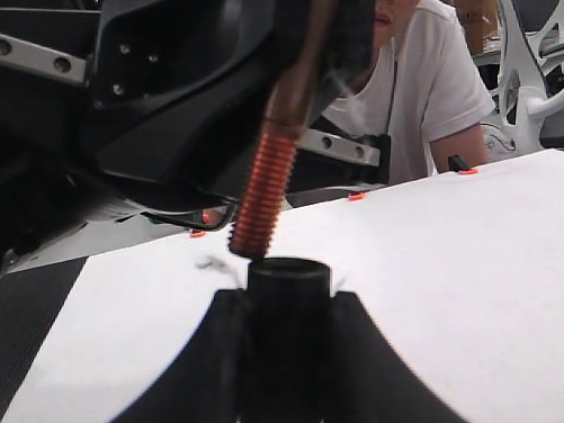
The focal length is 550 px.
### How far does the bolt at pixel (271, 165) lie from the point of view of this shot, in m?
0.109 m.

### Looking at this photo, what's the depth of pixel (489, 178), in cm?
65.9 cm.

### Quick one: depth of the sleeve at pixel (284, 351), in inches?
4.0 in.

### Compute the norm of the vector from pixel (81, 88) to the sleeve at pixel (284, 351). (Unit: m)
0.093 m.

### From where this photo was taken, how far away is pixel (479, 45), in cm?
217.1 cm.

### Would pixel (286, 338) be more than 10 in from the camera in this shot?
No.

